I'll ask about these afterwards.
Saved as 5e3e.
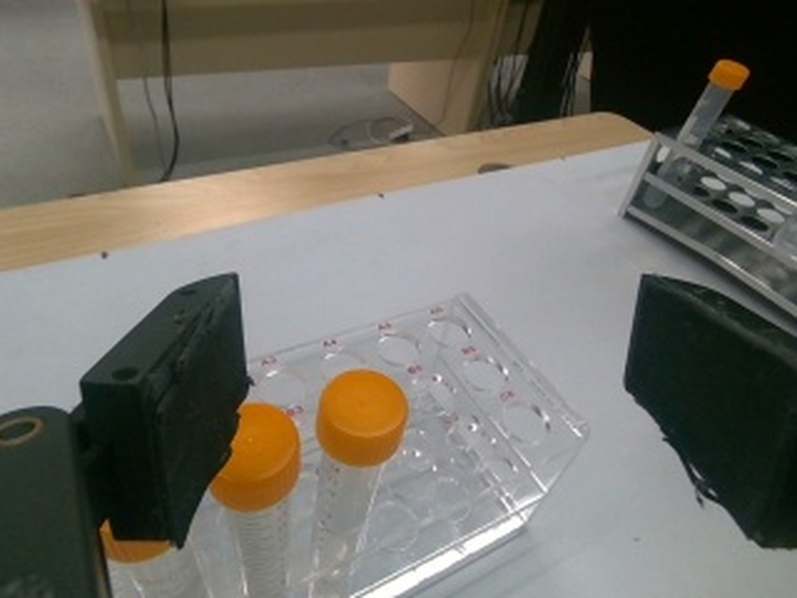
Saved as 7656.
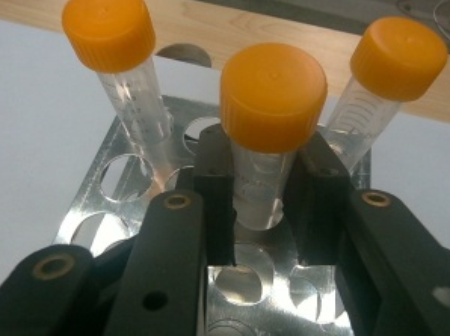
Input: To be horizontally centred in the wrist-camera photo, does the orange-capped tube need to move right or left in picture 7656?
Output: Left
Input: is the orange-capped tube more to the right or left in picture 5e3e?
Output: Left
